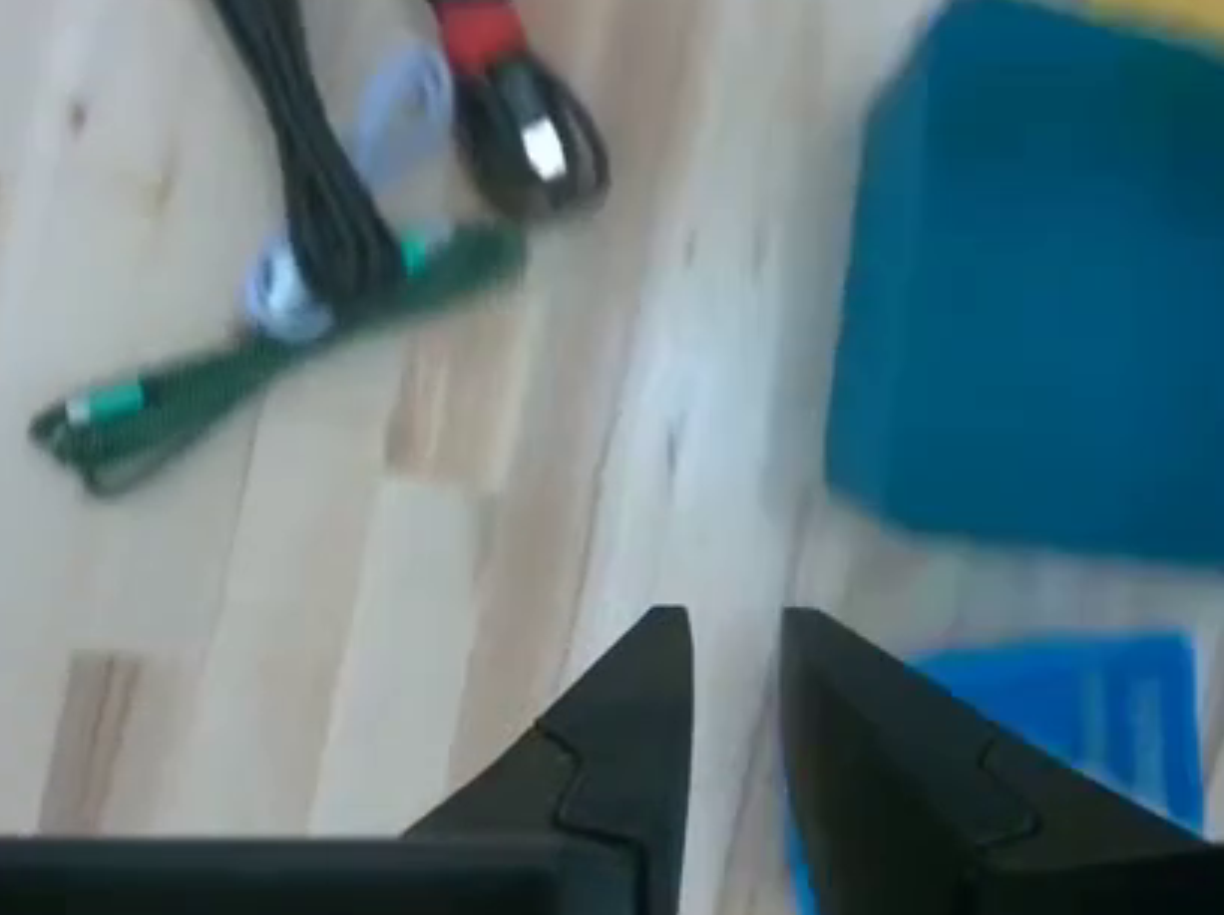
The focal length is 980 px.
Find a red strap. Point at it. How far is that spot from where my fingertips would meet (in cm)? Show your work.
Where the fingertips would meet: at (738, 645), depth ≈ 10.9 cm
Red strap: at (483, 37), depth ≈ 32.7 cm
Forward = object depth - fingertip depth = 32.7 - 10.9 = 21.8 cm
Right of the fingertips ≈ -6.5 cm
Down from the fingertips ≈ -16.7 cm
Straight-line distance = √(forward² + right² + down²) = √(21.8² + (-6.5)² + (-16.7)²) = 28.2 cm
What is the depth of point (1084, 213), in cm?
39.8
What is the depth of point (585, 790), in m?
0.07
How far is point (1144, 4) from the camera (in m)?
0.40
